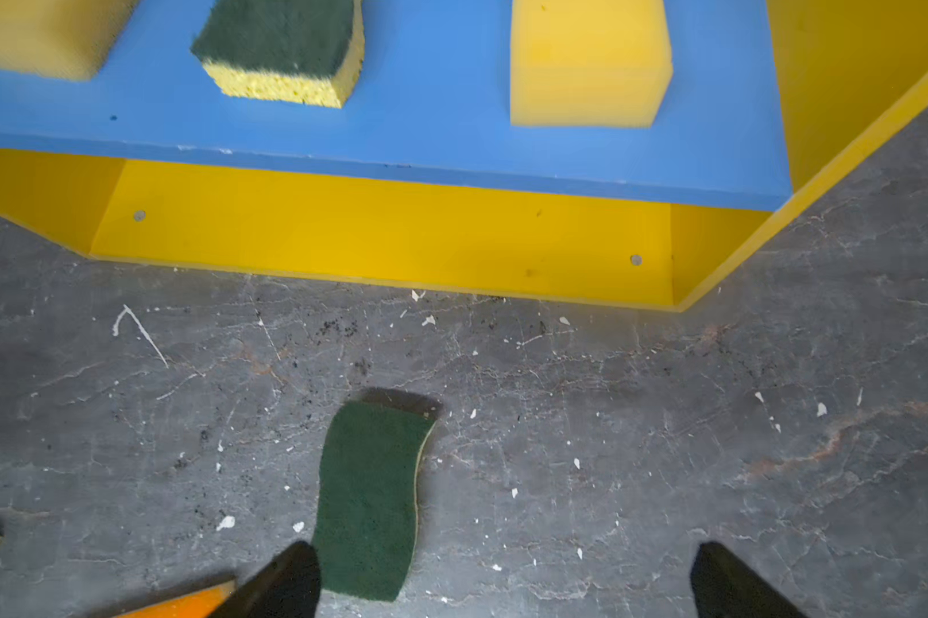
- If detections are sorted by top-left-origin y in descending order, which comes first, the dark-green sponge located at (365, 532) or the yellow sponge located at (591, 61)?
= the dark-green sponge
- If I tell you to grab whichever is farther left in the image, which do you take, the wavy sponge located at (277, 46) or the yellow sponge located at (591, 61)?
= the wavy sponge
- From the camera's view, is it false that the wavy sponge located at (277, 46) is to the left of the gripper?
= no
- Would a student be correct in claiming the camera is closer to the yellow sponge located at (591, 61) than to the dark-green sponge located at (365, 532)?
= yes
- The arm must reach the yellow sponge located at (591, 61), starting from the dark-green sponge located at (365, 532); which direction across the image is that, right or left?
= right
